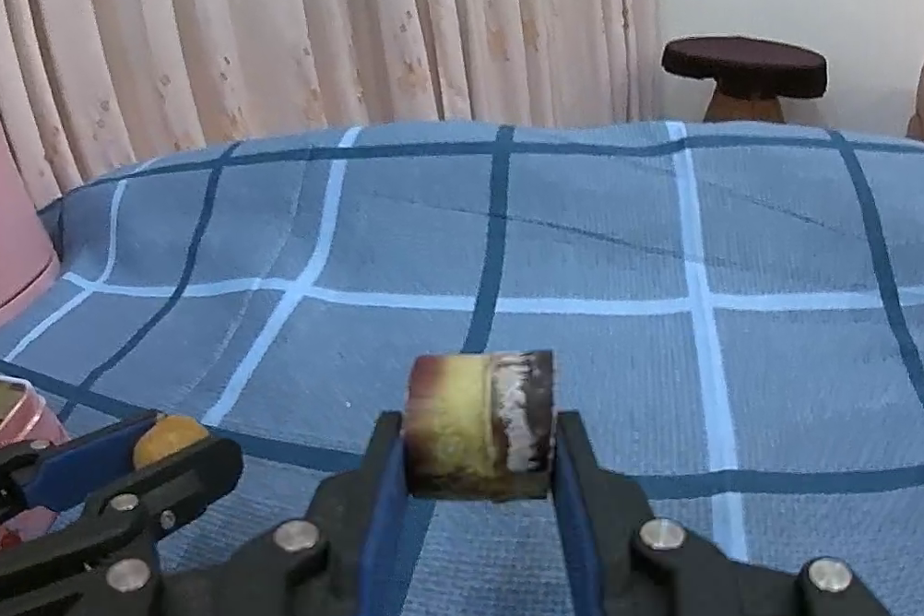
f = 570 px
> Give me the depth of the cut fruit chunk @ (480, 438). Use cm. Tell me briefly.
Measured from the camera, the cut fruit chunk @ (480, 438) is 10.5 cm away.
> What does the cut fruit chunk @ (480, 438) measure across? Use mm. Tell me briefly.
The cut fruit chunk @ (480, 438) is approximately 29 mm in width.
